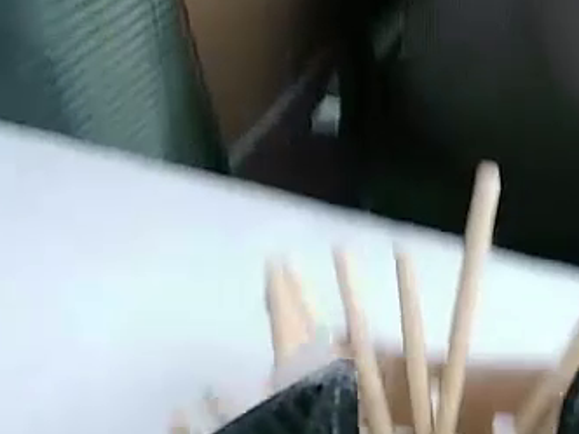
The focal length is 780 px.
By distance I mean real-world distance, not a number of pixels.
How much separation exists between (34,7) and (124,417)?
89.2 cm

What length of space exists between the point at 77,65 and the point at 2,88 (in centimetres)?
13.2

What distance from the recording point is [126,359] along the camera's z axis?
1.401ft

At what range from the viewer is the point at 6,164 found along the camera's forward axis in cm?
57.3

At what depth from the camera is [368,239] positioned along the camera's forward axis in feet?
1.636

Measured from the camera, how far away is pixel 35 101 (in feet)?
3.958

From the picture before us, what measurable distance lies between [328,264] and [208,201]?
0.099 m

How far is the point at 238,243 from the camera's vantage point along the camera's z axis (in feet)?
1.635

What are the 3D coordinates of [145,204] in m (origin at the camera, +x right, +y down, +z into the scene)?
(-0.092, -0.007, 0.533)

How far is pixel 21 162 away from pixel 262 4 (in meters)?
1.149

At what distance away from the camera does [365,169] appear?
76.3cm

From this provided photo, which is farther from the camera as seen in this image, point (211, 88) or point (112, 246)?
point (211, 88)

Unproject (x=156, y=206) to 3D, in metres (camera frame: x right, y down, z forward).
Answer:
(-0.086, -0.006, 0.531)

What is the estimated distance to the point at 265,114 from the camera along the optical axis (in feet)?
5.815

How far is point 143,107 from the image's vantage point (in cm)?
139.4

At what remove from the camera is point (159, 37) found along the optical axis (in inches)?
54.16

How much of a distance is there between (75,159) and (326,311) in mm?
229

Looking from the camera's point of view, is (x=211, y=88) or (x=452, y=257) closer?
(x=452, y=257)

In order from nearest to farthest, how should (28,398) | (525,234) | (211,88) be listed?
(28,398), (525,234), (211,88)

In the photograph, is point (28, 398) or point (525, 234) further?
point (525, 234)

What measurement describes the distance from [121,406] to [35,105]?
0.887 meters

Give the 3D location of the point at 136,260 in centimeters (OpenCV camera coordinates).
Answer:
(-9.0, 2.7, 48.9)

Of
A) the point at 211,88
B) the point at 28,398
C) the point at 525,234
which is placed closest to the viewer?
the point at 28,398
